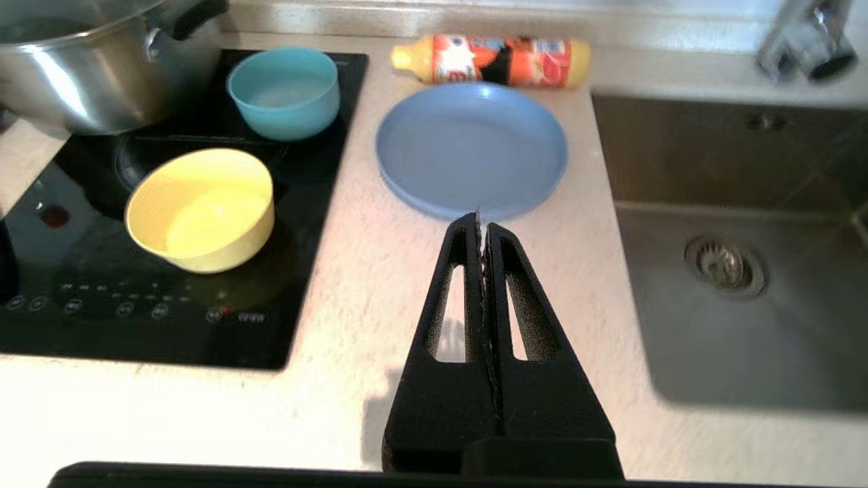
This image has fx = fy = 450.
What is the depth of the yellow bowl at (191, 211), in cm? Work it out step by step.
Physical size ≈ 12.9 cm
Edge pixels: (125, 215), (273, 207)
Size in pixels = sqrt((273 - 125)^2 + (215 - 207)^2) = 148 px
Distance = focal length * physical size / size in pixels = 450 * 12.9 / 148 = 39.2 cm
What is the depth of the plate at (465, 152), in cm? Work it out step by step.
Physical size ≈ 19.9 cm
Edge pixels: (377, 152), (567, 152)
Size in pixels = 567 - 377 = 190 px
Distance = focal length * physical size / size in pixels = 450 * 19.9 / 190 = 47.1 cm
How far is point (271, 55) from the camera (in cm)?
51.1
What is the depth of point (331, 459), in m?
0.31
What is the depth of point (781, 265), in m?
0.68
